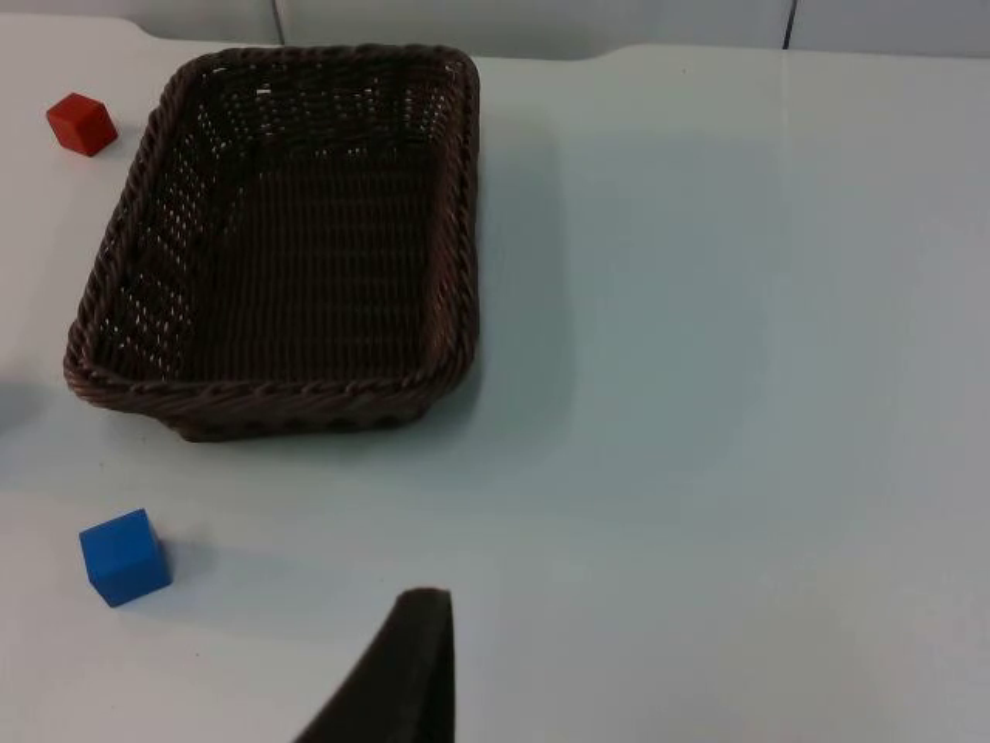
Which has the lower depth value, the small blue cube at (126,559) or the red cube at (82,123)?
small blue cube

Is the red cube at (82,123)'s width bigger than 2cm? Yes or no?
Yes.

